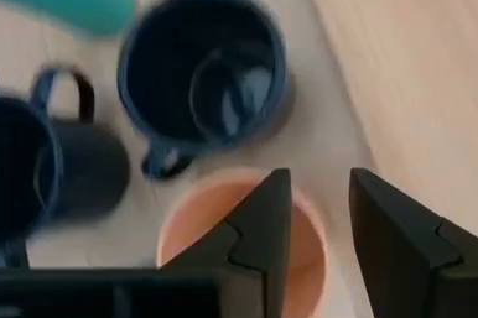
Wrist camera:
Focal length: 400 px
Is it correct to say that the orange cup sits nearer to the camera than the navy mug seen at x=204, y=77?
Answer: Yes.
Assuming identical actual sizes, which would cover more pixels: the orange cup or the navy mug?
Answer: The orange cup.
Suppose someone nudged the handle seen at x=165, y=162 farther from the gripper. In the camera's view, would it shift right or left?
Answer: Left.
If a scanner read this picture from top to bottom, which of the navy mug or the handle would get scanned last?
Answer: The handle.
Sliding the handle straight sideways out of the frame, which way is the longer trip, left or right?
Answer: Right.
